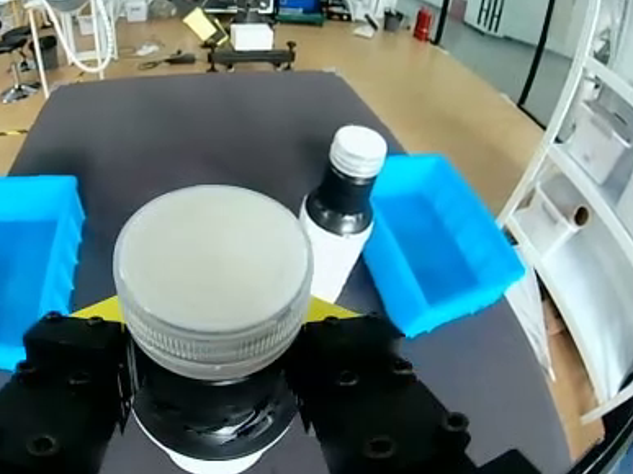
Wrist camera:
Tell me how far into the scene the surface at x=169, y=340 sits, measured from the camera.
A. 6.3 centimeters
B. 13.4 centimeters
A
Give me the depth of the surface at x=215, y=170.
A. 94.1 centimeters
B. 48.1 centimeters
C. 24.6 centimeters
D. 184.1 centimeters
B
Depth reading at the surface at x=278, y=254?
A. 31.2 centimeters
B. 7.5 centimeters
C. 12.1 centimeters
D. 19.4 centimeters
B
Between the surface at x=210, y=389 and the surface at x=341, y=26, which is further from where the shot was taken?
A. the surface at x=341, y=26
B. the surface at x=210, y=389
A
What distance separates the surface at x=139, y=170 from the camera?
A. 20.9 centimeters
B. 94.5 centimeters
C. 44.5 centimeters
C
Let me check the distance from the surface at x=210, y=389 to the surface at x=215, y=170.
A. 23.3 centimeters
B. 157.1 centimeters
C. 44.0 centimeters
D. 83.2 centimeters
C
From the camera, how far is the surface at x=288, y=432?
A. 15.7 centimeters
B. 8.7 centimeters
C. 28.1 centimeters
C
